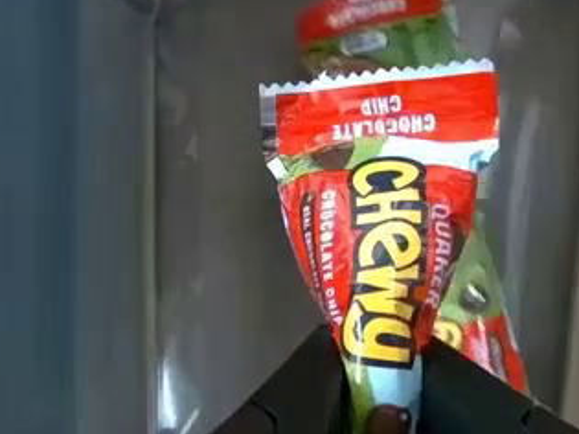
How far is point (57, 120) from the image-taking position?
0.178 m

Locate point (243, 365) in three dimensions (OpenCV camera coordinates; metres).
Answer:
(-0.014, 0.045, 0.181)

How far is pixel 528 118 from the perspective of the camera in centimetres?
16.6

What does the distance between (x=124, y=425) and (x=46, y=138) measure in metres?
0.090

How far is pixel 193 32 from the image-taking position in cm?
17.3

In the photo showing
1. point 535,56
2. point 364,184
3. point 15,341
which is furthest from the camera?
point 15,341

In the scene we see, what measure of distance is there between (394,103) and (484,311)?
5.2cm

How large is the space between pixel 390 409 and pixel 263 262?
10.1 cm

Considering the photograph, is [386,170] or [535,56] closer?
[386,170]

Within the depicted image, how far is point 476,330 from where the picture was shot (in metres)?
0.120

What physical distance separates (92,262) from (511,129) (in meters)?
0.128

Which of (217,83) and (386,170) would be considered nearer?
(386,170)

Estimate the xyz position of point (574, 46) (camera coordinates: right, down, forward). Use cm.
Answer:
(7.9, -4.7, 16.3)

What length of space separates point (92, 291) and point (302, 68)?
0.090 metres

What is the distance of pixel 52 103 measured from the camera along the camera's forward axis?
17.7 cm

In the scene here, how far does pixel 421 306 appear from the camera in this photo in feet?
0.276

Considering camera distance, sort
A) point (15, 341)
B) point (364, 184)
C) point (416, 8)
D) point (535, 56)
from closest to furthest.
point (364, 184)
point (416, 8)
point (535, 56)
point (15, 341)

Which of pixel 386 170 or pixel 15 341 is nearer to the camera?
pixel 386 170

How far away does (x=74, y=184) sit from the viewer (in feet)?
0.590

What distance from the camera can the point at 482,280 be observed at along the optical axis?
125 mm

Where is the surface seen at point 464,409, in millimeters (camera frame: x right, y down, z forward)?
(22, 24, 71)

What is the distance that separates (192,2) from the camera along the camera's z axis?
17.2cm
